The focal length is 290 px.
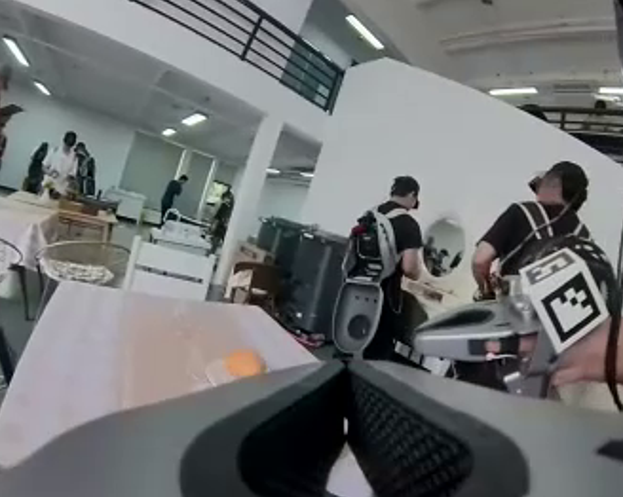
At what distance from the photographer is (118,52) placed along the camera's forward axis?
280.7cm

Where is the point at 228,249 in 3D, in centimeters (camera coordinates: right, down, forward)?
(-107.7, 2.0, 372.1)

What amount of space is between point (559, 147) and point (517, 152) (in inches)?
14.98

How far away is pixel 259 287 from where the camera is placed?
261.0 centimetres

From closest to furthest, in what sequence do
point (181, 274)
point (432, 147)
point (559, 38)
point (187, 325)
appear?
point (187, 325), point (181, 274), point (432, 147), point (559, 38)

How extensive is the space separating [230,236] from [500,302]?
3.672m

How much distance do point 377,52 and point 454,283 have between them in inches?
242.08

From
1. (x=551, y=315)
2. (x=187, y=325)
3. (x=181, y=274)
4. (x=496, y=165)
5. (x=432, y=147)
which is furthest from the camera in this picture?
(x=432, y=147)

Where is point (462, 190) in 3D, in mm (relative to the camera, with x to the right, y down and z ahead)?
(1449, -546, 2489)

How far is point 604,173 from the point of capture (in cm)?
157.8

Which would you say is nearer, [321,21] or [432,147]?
[432,147]

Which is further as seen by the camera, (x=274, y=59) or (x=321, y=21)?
(x=321, y=21)

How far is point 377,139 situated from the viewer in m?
3.396

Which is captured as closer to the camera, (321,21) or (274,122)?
(274,122)

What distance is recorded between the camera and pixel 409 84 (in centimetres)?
311.6

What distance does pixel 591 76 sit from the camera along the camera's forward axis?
3.845 m

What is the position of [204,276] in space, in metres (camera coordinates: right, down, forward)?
(-0.495, 0.131, 1.308)

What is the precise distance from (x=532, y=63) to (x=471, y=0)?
215.6 cm

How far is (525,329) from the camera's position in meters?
0.227

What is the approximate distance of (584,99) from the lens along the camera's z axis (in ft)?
14.062

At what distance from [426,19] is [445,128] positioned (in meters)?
4.492

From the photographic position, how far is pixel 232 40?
10.249 feet

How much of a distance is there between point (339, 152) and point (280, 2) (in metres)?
2.418
